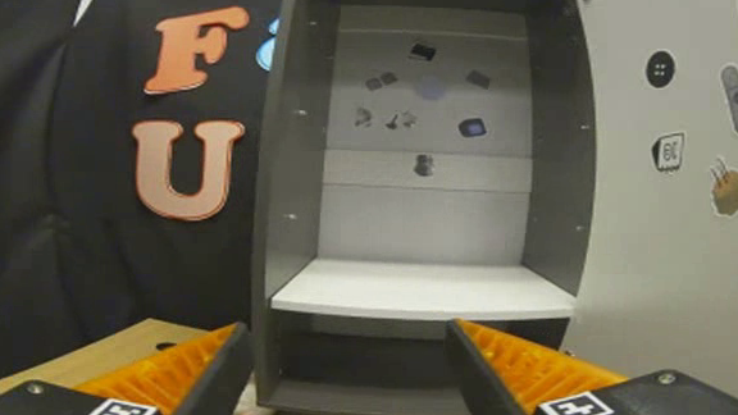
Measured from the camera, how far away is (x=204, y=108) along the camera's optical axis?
3.199 feet

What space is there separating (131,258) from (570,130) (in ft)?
3.597

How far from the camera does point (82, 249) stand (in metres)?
0.988

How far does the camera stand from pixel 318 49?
0.597m

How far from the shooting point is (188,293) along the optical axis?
3.259 feet

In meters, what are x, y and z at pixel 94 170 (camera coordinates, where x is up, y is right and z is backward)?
(0.102, -0.789, -0.983)

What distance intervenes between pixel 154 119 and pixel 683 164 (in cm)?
113.1

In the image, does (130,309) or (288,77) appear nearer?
(288,77)

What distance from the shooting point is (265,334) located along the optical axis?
46.4cm

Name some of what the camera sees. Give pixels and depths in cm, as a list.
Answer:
- open cabinet (418, 149): 76.9 cm

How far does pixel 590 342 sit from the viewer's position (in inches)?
15.65

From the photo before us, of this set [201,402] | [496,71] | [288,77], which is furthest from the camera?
[496,71]

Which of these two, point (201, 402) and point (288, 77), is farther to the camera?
point (288, 77)

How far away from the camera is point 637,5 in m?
0.298

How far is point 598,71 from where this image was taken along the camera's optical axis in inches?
16.31

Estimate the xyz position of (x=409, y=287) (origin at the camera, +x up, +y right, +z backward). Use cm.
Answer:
(-13.2, 5.9, -58.2)

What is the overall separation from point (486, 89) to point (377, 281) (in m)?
0.476

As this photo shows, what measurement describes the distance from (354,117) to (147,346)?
0.691 meters
